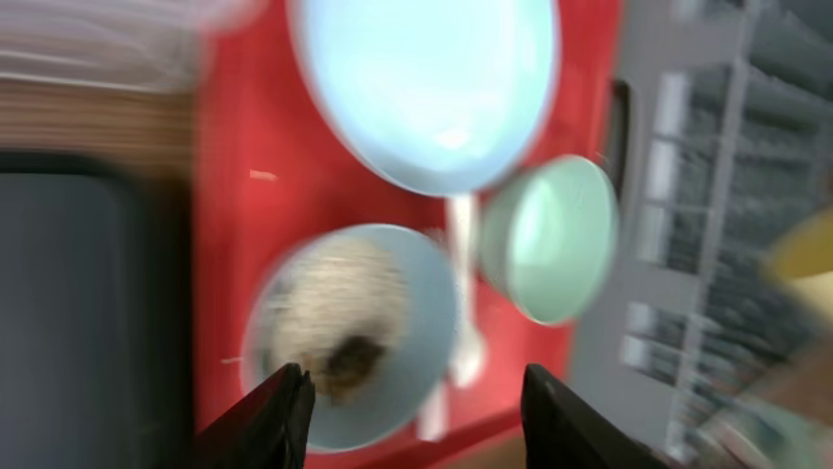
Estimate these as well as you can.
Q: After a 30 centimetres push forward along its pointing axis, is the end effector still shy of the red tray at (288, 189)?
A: No.
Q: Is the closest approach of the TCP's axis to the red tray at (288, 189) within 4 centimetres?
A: No.
